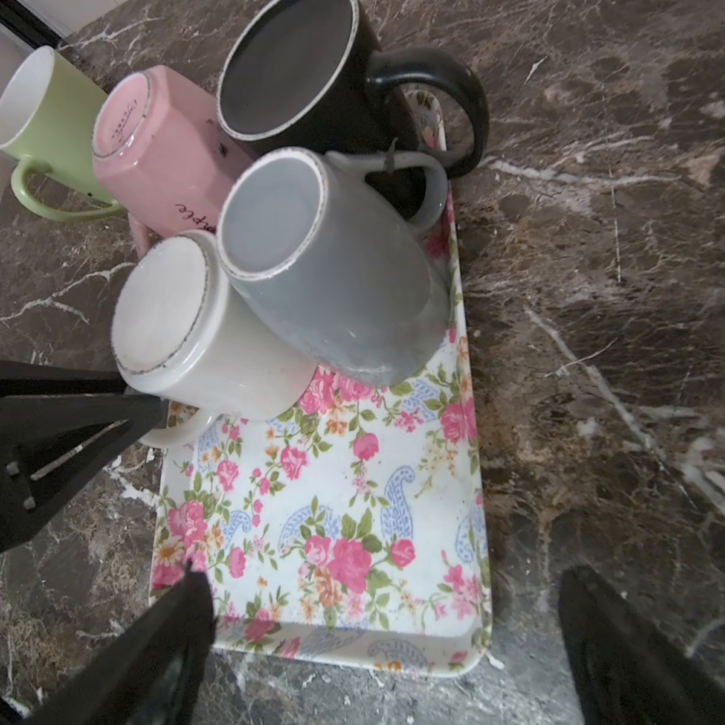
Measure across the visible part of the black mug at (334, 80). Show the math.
Physical size ≈ 12.7 cm
Edges: (224, 68), (485, 98)
Apparent size = √((485 − 224)² + (98 − 68)²) = 263 px
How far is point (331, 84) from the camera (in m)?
0.162
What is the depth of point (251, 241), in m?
0.152
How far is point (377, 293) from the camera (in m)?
0.166
